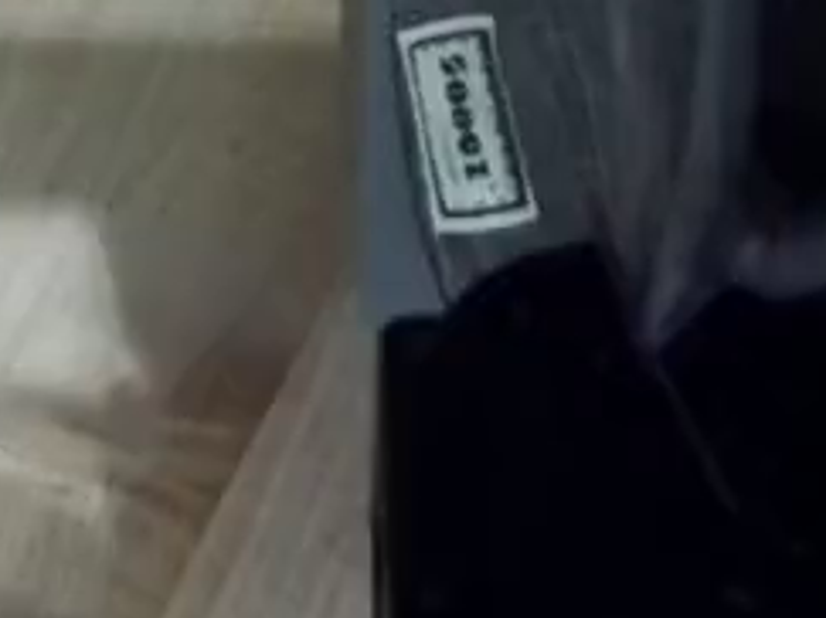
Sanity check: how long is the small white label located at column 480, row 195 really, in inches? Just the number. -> 1.3
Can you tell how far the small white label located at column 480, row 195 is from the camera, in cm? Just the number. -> 19.5
